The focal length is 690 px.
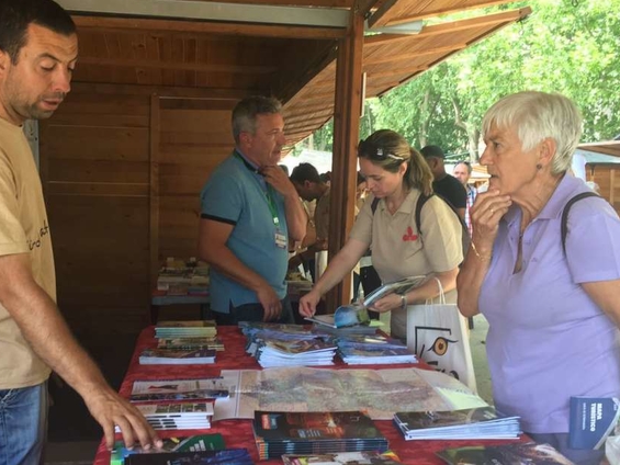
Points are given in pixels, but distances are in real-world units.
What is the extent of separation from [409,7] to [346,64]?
0.54 metres

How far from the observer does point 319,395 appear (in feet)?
5.98

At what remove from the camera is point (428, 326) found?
247 centimetres

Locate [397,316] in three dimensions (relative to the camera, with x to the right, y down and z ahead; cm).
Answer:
(37, 35, 291)

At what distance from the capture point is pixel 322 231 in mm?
7472

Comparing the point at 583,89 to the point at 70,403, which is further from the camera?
the point at 583,89

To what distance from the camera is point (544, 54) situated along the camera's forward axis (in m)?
18.3

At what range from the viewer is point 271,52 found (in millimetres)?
6034

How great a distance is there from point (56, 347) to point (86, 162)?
577cm

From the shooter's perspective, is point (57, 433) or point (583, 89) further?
point (583, 89)

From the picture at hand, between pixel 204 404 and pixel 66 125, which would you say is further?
pixel 66 125

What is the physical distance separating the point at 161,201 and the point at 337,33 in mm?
3570

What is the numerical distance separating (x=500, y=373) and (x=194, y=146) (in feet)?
18.5

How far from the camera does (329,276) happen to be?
121 inches

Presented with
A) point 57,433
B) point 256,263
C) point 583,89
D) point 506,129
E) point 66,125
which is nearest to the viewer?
point 506,129

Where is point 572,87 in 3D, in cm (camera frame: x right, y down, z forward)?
(652, -361, 1747)

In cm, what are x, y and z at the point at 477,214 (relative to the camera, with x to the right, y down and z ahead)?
(46, -5, 190)

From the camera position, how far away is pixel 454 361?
2.40 meters

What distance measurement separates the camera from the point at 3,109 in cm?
175

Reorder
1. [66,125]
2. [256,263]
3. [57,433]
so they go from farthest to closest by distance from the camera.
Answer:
[66,125] > [57,433] > [256,263]

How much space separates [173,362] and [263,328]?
44 cm

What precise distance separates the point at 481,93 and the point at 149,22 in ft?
63.5

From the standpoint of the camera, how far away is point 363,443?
143 cm
